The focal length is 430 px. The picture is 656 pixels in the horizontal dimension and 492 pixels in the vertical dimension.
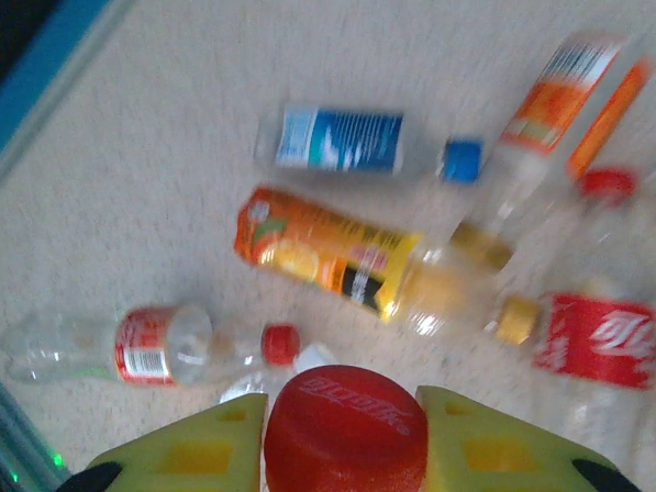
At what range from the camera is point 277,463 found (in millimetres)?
72

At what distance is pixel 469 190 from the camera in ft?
1.06

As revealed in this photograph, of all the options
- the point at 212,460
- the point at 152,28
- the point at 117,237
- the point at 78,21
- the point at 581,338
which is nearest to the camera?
the point at 212,460

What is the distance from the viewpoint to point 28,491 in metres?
0.38

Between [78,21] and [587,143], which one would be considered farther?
[78,21]

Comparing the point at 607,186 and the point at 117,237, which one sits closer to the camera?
the point at 607,186

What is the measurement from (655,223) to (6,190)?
1.913ft

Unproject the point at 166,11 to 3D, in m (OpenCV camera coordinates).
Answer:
(-0.162, -0.235, 0.436)

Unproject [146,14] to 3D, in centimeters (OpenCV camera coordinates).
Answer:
(-18.4, -23.5, 44.2)

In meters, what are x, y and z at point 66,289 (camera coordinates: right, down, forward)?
(-0.248, 0.041, 0.410)

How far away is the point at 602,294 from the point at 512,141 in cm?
10.6

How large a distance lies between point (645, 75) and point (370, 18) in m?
0.21

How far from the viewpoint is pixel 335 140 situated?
299 millimetres

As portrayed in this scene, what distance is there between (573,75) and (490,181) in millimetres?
78

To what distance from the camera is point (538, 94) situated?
0.865ft

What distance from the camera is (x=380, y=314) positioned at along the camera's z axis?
278 millimetres

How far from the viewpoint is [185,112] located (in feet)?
1.34

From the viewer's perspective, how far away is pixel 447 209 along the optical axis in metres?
0.32

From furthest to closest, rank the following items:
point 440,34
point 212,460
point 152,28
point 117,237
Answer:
point 152,28 > point 117,237 > point 440,34 > point 212,460

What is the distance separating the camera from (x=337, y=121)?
30.2 cm

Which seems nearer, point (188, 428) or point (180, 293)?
point (188, 428)

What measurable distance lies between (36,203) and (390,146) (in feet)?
1.22

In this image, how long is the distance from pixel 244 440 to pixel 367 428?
0.067 ft
